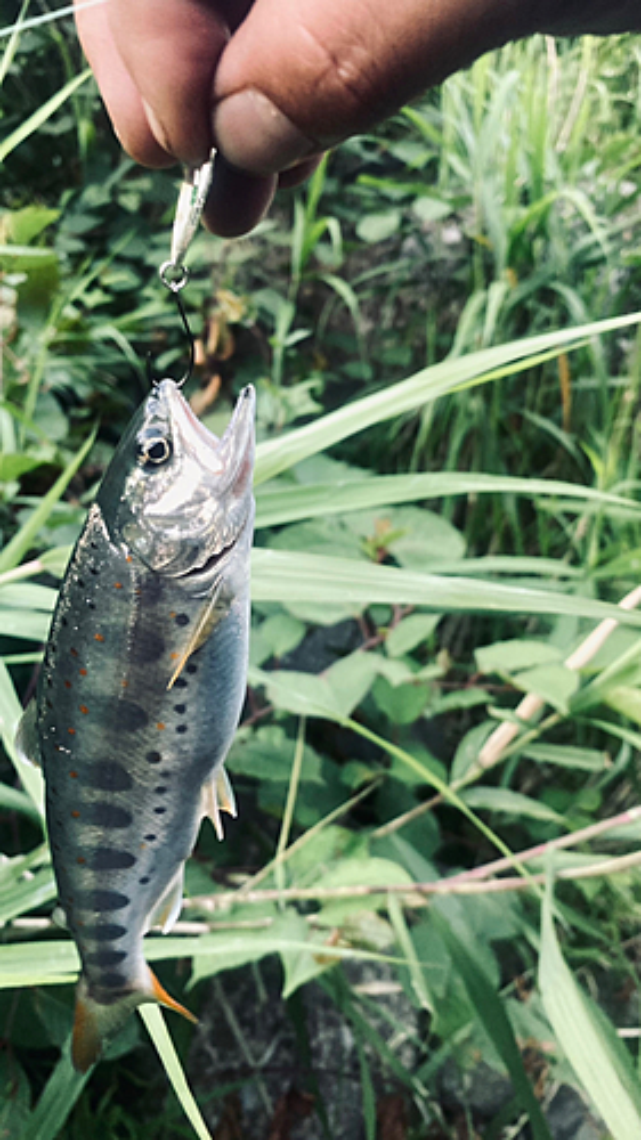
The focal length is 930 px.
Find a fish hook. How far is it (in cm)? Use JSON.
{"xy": [183, 318], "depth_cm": 17.7}
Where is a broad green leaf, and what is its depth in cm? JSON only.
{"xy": [322, 687], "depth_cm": 33.0}
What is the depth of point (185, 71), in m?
0.202
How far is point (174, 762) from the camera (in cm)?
16.9
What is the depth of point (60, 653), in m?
0.169
